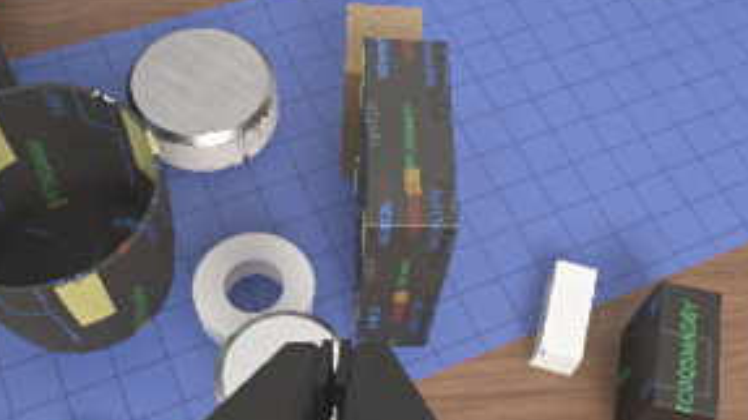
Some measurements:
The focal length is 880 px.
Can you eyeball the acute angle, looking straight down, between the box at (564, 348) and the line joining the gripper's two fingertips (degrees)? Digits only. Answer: 76
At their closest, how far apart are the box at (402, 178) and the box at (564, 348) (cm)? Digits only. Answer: 5.8
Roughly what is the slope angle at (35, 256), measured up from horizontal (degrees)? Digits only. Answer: 0
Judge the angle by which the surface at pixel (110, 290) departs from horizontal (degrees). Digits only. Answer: 87
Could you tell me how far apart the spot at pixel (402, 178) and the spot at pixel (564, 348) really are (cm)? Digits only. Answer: 14.8
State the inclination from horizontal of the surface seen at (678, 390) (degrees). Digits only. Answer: 0
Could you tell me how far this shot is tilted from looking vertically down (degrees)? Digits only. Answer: 30
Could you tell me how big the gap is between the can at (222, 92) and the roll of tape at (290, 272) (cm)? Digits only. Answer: 5.3
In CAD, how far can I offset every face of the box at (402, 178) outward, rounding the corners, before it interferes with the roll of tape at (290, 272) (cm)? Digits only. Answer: 2.3
